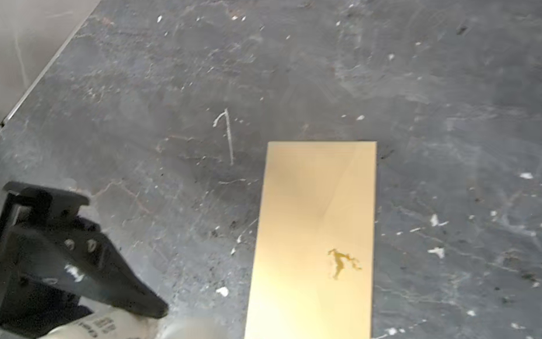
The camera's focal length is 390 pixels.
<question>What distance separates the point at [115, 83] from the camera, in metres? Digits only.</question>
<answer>0.548</answer>
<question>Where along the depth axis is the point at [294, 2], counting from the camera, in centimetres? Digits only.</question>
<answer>48.8</answer>
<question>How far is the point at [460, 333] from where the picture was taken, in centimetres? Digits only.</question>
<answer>34.7</answer>
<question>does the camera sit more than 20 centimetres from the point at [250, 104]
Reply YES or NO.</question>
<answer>YES.</answer>
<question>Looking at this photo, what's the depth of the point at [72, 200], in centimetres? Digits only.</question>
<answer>22.6</answer>
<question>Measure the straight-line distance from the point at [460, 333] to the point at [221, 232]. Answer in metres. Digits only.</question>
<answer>0.221</answer>
